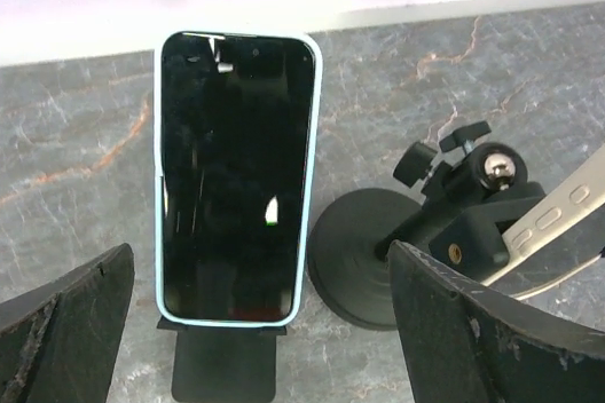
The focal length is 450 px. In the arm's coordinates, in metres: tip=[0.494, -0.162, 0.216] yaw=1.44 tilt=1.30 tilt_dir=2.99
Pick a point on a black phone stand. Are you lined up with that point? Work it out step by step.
Black phone stand: at (222, 364)
Going straight down, the gripper lands at: (252, 308)
Error right in the picture ≈ -0.017 m
Error up in the picture ≈ -0.021 m
Picture right, in the arm's axes = (cos(yaw), sin(yaw)) = (cos(1.44), sin(1.44)) = (0.130, 0.991)
Picture up, in the arm's axes = (-sin(yaw), cos(yaw)) = (-0.991, 0.130)
Move = error right · picture right + error up · picture up = -0.017 · (0.130, 0.991) + (-0.021) · (-0.991, 0.130) = (0.019, -0.020) m
Target = tip + move = (0.494, -0.162) + (0.019, -0.020) = (0.513, -0.182) m
Distance to move = √(0.019² + (-0.020)²) = 0.028 m
Lined up (within 0.02 m)? 0.028 ≥ 0.02, so no
